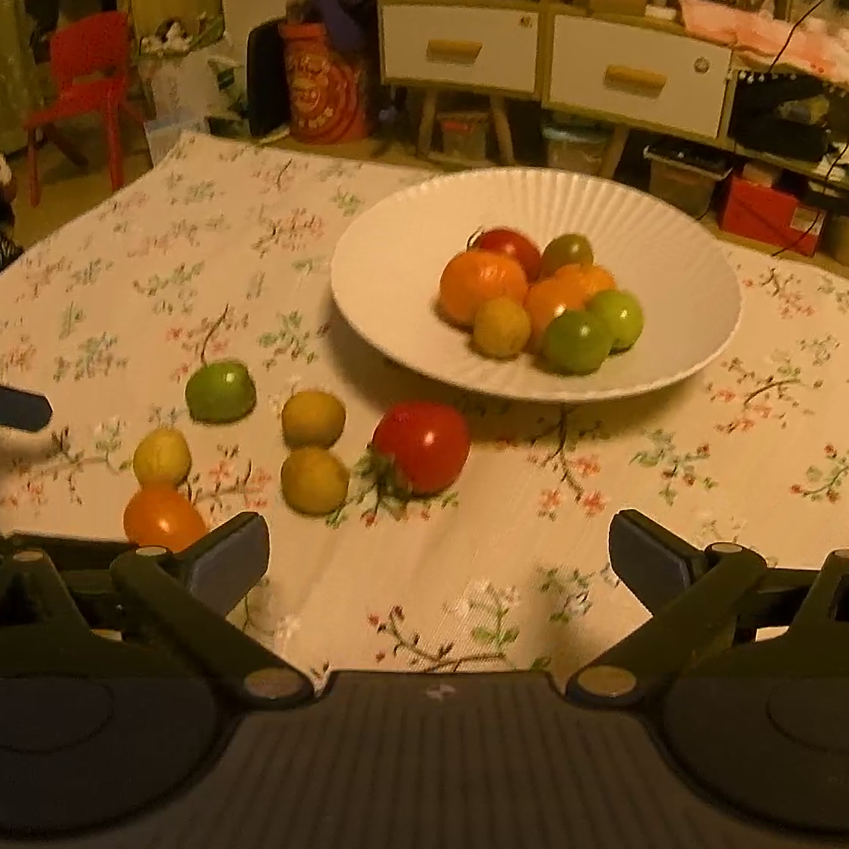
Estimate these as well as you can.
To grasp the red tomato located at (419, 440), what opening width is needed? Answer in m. 0.04
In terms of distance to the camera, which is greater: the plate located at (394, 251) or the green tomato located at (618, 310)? plate
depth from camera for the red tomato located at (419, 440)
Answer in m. 0.21
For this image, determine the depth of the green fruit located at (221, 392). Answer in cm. 25
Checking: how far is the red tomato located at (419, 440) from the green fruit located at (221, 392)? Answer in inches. 4
